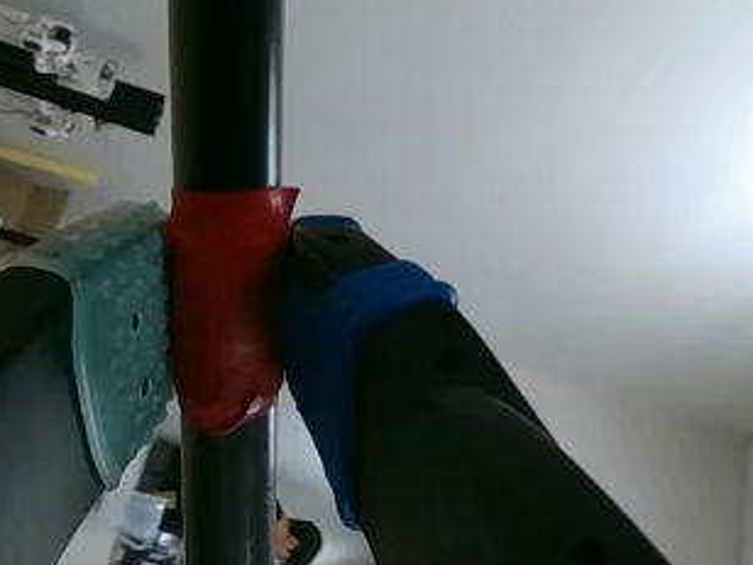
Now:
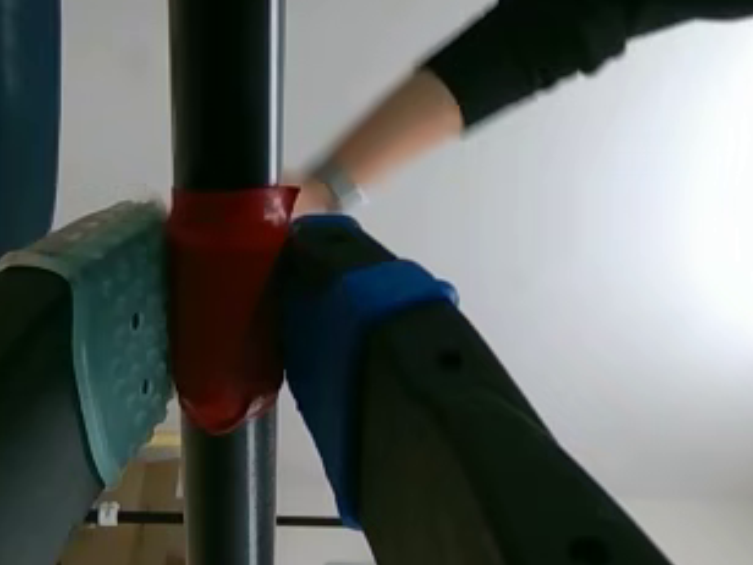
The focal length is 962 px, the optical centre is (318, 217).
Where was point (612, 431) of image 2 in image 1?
[505, 292]
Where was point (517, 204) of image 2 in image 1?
[509, 41]
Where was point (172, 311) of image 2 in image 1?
on the gripper
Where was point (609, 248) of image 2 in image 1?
[581, 116]
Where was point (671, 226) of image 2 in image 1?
[650, 113]
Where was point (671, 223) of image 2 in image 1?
[651, 111]
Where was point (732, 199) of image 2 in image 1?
[721, 105]
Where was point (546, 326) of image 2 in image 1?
[486, 173]
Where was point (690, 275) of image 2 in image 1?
[646, 167]
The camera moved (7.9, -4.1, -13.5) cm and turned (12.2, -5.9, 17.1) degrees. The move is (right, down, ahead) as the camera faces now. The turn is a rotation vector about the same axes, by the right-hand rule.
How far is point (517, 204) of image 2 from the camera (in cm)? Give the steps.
Same point in image 1: (509, 41)
Lens distortion: small
With the camera's turn undone = (509, 41) rotated by (-12.2, 5.9, -17.1) degrees = (577, 180)
Parallax in x = 577 − 517 = 60 px
Pixels from centre = 577 − 318 = 259 px
Depth = (focal length × move right − pixels from centre × move ahead) / parallax = (962 × 7.9 − 259 × (-13.5)) / 60 = (7599.8 − (-3496.5)) / 60 = 11096.3 / 60 = 184.9 cm
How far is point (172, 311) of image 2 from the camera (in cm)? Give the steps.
Same point in image 1: it moves with the camera, so can't triangulate
Depth by eye ≈ 11.8 cm
